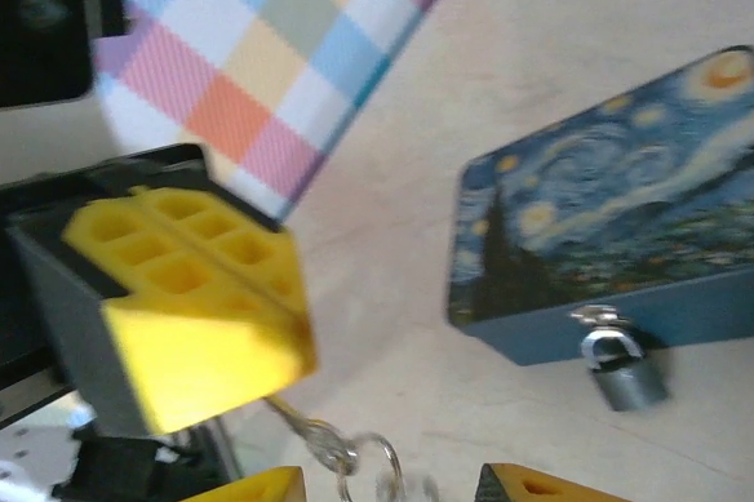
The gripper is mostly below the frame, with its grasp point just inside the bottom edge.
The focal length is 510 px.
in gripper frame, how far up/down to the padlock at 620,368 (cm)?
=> Go 7.6 centimeters down.
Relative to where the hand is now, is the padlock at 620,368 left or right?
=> Right, as far as I can tell.
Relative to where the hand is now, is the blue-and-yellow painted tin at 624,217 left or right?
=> Right, as far as I can tell.
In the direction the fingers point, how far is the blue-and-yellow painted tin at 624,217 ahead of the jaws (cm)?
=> Around 17.6 centimeters forward.
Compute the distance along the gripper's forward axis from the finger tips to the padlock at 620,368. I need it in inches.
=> 6.1 inches.
